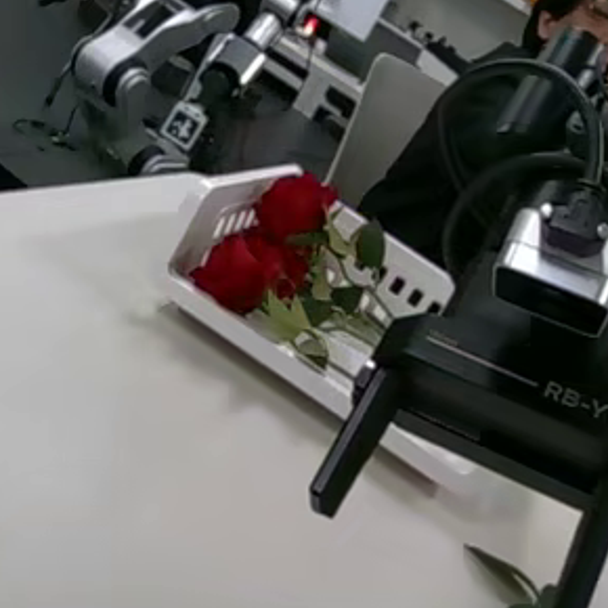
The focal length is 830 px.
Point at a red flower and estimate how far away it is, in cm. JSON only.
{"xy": [290, 208], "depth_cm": 82.8}
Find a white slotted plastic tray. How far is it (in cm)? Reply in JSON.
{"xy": [212, 212], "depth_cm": 77.1}
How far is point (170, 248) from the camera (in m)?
0.732
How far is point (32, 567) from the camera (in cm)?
43.8
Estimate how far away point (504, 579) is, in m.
0.681
